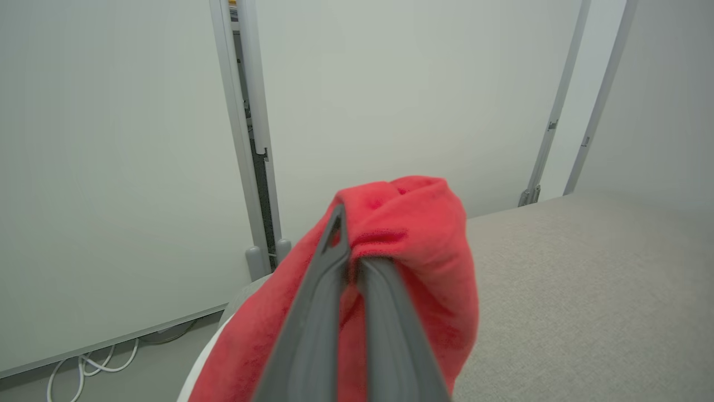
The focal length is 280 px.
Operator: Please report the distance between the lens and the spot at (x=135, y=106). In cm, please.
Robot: 48.6 cm.
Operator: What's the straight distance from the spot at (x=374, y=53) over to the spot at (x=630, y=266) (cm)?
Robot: 66.4 cm.
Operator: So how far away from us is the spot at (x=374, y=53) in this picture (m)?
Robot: 0.628 m.
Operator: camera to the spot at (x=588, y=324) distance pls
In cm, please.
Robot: 35.8 cm.
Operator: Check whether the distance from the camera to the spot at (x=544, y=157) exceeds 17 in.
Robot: Yes.
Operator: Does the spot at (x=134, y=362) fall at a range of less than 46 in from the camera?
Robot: Yes.
